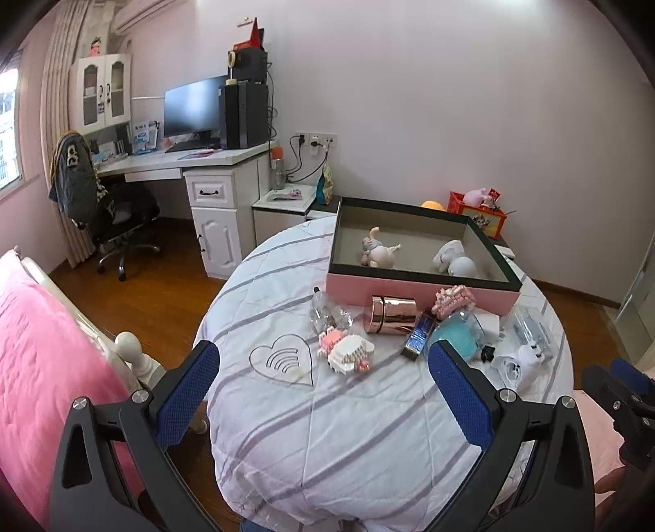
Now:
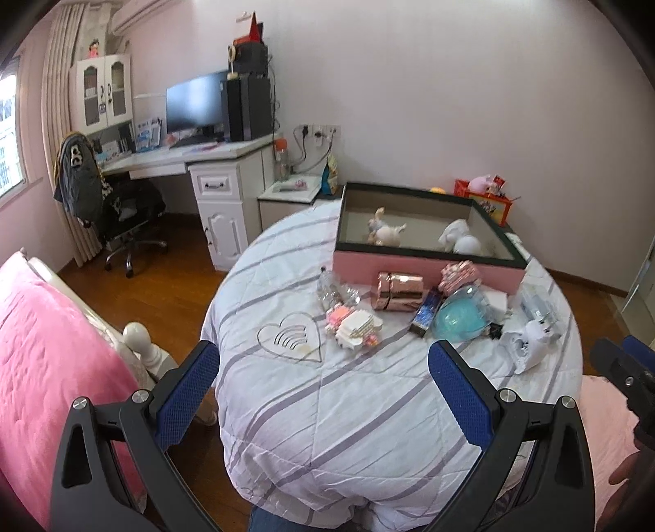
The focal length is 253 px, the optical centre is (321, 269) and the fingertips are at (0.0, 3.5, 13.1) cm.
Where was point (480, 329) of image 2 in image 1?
[472, 353]
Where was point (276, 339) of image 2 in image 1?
[268, 361]
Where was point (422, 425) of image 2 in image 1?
[412, 449]
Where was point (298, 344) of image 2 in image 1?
[290, 367]
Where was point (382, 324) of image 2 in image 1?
[374, 349]
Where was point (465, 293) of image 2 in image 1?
[458, 317]
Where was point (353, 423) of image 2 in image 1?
[344, 447]
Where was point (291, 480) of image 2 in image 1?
[282, 498]
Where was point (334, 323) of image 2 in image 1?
[326, 347]
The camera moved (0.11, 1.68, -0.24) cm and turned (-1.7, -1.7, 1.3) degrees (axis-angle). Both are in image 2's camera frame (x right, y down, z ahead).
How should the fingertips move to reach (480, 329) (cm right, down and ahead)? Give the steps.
Match in image 1: (472, 353)
Lens distortion: too large to triangulate
Estimated depth ≈ 24.3 cm
Right of the camera ≈ 18.3 cm
Down from the camera ≈ 6.9 cm
Offset = (right, down, depth) - fingertips = (18.3, 6.9, 24.3) - (0.0, 3.5, 13.1) = (18.3, 3.4, 11.2) cm
Between the fingers? no
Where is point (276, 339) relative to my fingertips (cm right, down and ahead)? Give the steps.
Match in image 1: (268, 361)
Lens distortion: too large to triangulate
Estimated depth ≈ 24.8 cm
Right of the camera ≈ -4.6 cm
Down from the camera ≈ 7.1 cm
Offset = (right, down, depth) - fingertips = (-4.6, 7.1, 24.8) - (0.0, 3.5, 13.1) = (-4.6, 3.6, 11.7) cm
Between the fingers? no
